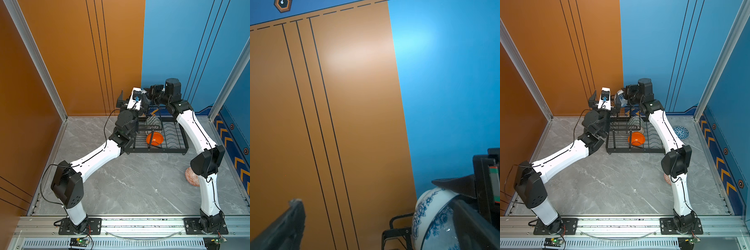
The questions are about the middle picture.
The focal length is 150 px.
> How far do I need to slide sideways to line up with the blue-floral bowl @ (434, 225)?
6.7 centimetres right.
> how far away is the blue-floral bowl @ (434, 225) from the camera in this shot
Approximately 18.6 centimetres.
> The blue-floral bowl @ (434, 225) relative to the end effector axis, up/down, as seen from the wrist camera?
Move 10.1 centimetres down.
